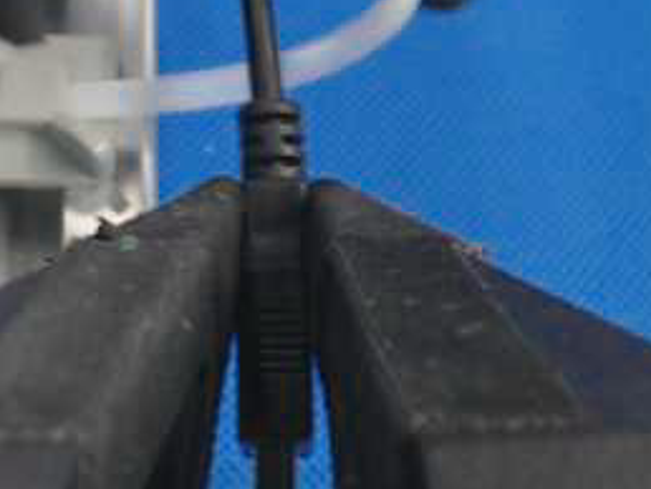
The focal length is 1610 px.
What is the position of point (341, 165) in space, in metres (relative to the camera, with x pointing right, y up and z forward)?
(0.002, 0.011, 0.228)

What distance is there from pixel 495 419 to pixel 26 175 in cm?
11.5

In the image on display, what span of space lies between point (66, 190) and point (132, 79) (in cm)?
1.7

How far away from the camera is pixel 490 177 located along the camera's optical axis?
231 millimetres

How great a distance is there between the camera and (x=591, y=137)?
0.774 feet

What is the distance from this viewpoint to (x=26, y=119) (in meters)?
0.18

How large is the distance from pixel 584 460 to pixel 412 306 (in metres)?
0.03

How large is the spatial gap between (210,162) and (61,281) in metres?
0.12

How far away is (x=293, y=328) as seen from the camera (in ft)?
0.51

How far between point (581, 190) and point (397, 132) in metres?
0.03

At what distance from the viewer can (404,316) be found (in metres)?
0.10

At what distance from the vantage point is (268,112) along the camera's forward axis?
16.5cm

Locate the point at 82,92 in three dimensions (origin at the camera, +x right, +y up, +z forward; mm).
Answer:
(-29, 18, 188)

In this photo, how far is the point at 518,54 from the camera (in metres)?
0.24

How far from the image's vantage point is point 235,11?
23.8 centimetres

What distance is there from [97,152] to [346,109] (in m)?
0.06

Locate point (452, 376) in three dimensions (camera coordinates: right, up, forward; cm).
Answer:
(0.7, -0.7, 8.8)

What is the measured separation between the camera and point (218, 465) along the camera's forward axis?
0.20 m
